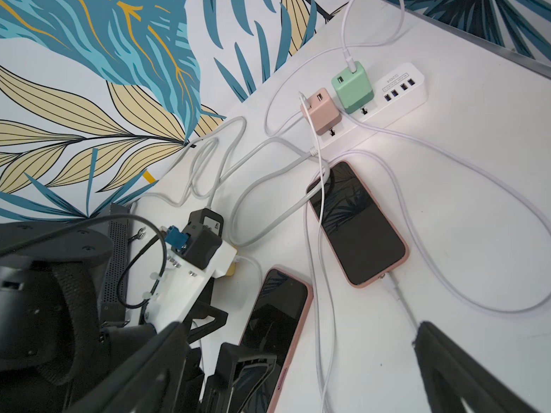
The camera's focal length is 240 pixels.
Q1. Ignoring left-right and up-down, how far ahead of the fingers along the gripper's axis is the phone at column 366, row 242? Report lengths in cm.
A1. The phone at column 366, row 242 is 16 centimeters ahead.

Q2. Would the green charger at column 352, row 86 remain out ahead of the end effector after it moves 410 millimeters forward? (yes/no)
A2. No

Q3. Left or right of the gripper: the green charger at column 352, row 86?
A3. Confirmed: right.

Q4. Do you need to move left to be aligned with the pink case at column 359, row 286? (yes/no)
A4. No

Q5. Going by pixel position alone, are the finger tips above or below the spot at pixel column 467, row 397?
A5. The finger tips appear above the spot at pixel column 467, row 397 in the image.

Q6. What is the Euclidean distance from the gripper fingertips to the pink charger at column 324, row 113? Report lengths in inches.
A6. I'd put it at 11 inches.

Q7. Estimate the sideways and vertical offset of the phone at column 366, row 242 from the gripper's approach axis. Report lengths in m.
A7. To line the gripper up with the phone at column 366, row 242 in its own frame, it should move 0.07 meters to the right and 0.07 meters down.

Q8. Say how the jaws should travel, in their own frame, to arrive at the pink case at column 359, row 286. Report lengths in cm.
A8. Move the gripper 6 centimeters to the right, 11 centimeters down and 13 centimeters forward.

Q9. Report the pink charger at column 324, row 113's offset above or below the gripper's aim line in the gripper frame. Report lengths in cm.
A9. Shift 4 centimeters up.

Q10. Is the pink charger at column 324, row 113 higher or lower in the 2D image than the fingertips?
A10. The pink charger at column 324, row 113 is higher in the 2D image.

